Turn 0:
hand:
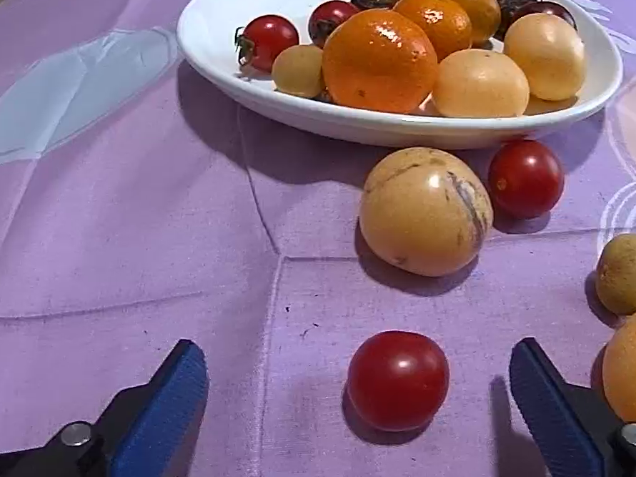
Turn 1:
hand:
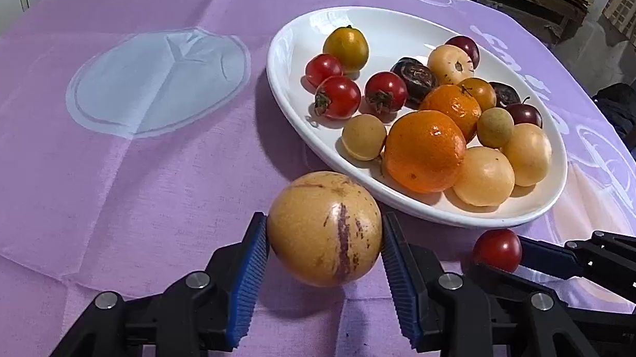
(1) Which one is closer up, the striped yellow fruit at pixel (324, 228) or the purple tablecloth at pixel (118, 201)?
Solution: The striped yellow fruit
